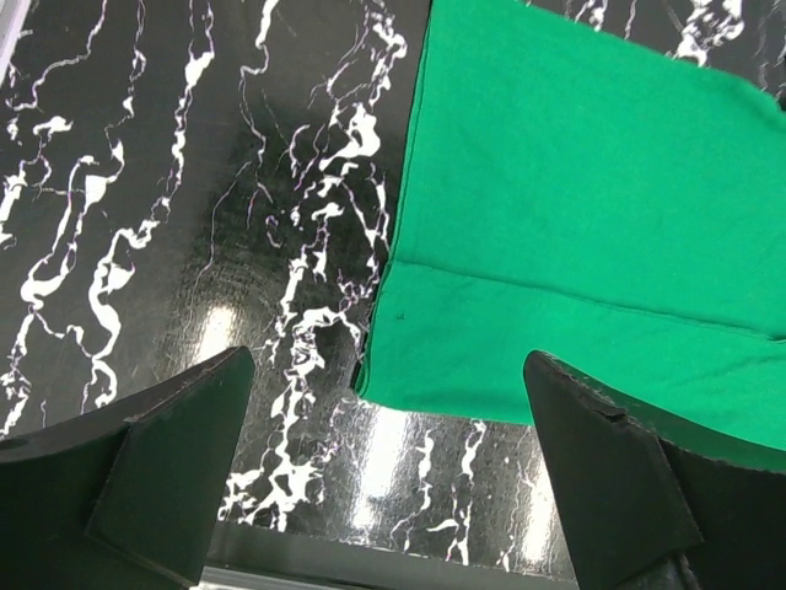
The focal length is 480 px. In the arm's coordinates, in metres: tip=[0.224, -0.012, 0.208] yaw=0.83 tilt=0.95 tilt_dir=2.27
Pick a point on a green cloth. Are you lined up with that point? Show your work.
Green cloth: at (593, 203)
Spot straight below the gripper: (338, 346)
Error right in the picture: about 0.203 m
Error up in the picture: about 0.118 m
Picture right, in the arm's axes = (cos(yaw), sin(yaw)) = (cos(0.83), sin(0.83)) = (0.675, 0.738)
Picture up, in the arm's axes = (-sin(yaw), cos(yaw)) = (-0.738, 0.675)
Move = error right * picture right + error up * picture up = 0.203 * (0.675, 0.738) + 0.118 * (-0.738, 0.675) = (0.050, 0.229) m
Goal = tip + move = (0.224, -0.012) + (0.050, 0.229) = (0.274, 0.217) m
Distance to move = sqrt(0.050^2 + 0.229^2) = 0.234 m
Lined up (within 0.02 m)? 0.234 >= 0.02, so no
